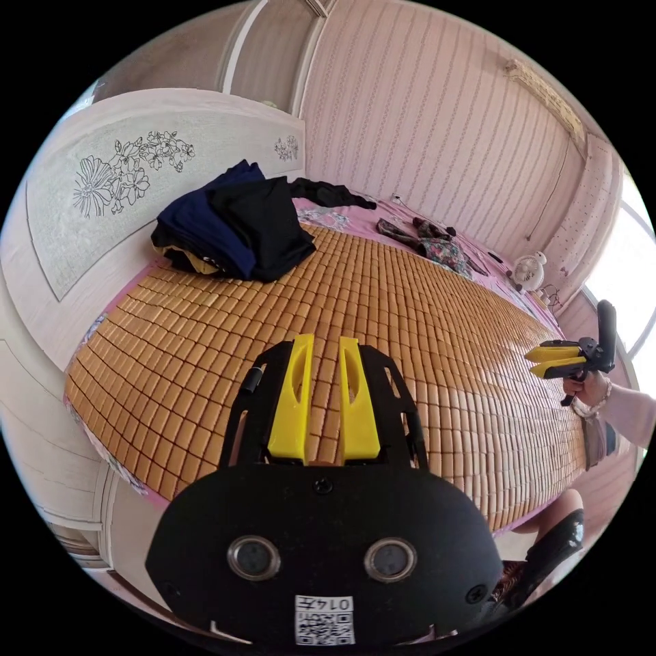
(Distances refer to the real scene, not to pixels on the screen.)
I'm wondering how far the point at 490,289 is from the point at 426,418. 78.5 cm
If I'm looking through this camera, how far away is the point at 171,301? 34.0 cm
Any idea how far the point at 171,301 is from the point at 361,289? 46.6 cm
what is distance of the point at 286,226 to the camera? 45.4 cm
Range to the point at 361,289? 48.7 cm
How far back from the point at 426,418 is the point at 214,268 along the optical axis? 7.7 cm
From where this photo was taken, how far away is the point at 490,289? 69.8 cm
